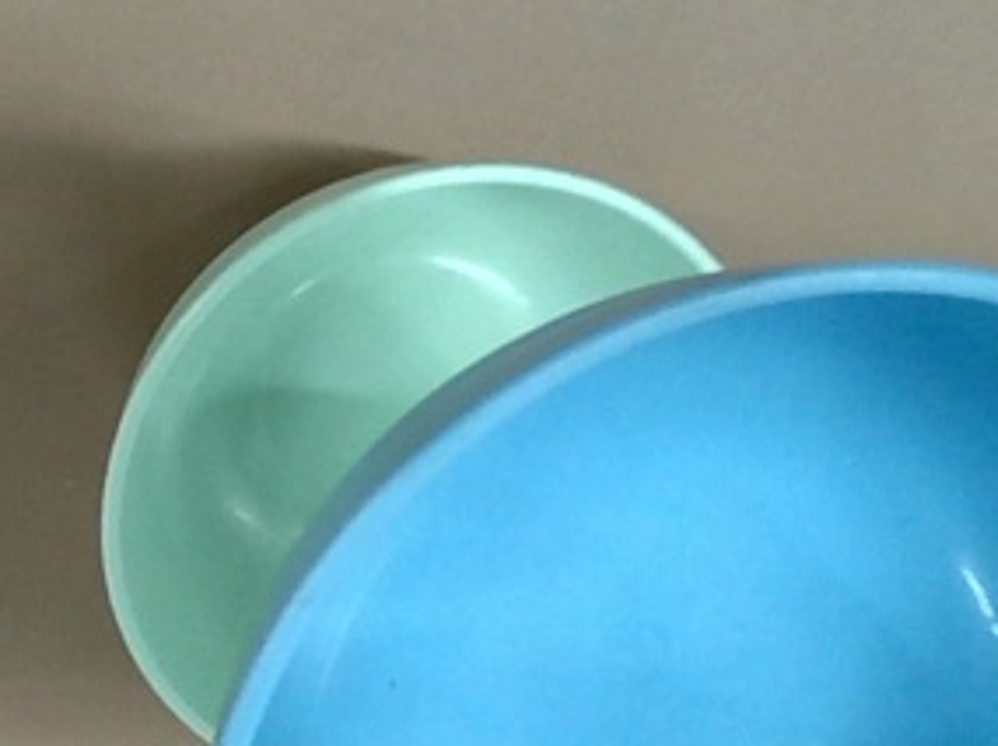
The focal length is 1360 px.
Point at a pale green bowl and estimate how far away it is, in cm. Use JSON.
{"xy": [404, 271], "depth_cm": 28.0}
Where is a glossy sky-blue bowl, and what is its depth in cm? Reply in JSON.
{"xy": [856, 646], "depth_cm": 18.1}
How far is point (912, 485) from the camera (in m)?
0.171
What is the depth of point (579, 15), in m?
0.287
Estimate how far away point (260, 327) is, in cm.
27.4
